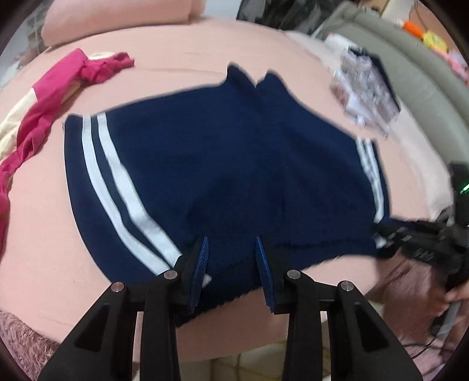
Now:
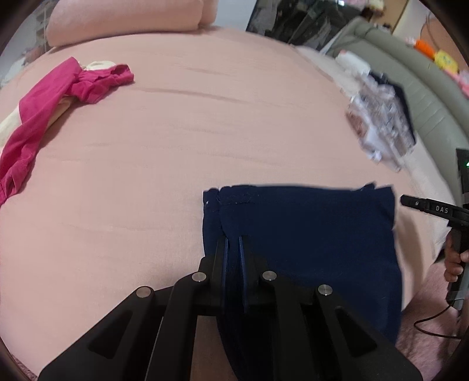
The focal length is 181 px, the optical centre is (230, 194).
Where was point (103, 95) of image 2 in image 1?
[109, 76]
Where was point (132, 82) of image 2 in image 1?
[133, 66]
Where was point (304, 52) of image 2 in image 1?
[293, 36]
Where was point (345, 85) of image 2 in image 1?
[331, 63]
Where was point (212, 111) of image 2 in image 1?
[204, 82]
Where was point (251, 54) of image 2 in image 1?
[239, 39]
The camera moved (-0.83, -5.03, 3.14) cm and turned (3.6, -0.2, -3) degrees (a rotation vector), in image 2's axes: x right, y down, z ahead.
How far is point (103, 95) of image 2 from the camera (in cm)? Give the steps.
Same point in image 1: (109, 76)
Lens distortion: too large to triangulate
Estimated depth ≈ 18.3 cm
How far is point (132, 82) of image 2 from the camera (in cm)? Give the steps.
Same point in image 1: (133, 66)
Lens distortion: too large to triangulate
Estimated depth ≈ 21.3 cm
